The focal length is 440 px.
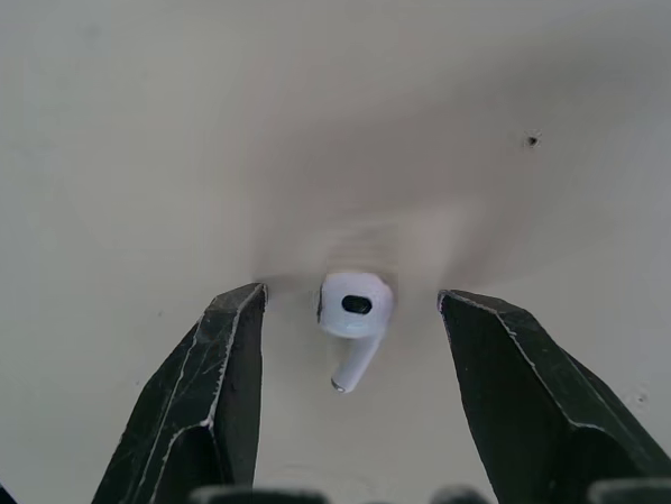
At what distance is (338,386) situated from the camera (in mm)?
113

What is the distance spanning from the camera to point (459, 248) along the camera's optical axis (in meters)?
0.102

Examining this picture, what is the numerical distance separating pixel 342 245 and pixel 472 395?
0.043 meters

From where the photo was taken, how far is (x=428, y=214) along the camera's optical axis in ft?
0.327

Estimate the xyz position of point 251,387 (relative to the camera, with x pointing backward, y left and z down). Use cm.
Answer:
(-8.0, 1.5, 2.5)

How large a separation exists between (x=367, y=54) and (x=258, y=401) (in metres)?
0.072

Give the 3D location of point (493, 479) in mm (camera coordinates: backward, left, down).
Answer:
(-78, -28, 41)

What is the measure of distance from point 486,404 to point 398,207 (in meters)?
0.045

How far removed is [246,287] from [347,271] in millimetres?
26

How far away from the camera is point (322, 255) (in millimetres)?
105

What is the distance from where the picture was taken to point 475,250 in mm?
102

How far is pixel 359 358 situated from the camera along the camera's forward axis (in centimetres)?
10.9

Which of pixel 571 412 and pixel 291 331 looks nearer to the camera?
pixel 571 412

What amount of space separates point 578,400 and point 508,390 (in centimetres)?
1.2

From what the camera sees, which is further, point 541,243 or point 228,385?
point 541,243

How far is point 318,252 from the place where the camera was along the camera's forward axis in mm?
105

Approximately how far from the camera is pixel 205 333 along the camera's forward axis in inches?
2.89

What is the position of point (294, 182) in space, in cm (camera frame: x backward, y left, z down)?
(-9.9, 0.9, -1.6)

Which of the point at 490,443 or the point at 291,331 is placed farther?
the point at 291,331

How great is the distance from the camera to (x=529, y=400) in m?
0.068

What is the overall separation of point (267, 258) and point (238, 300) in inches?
0.93
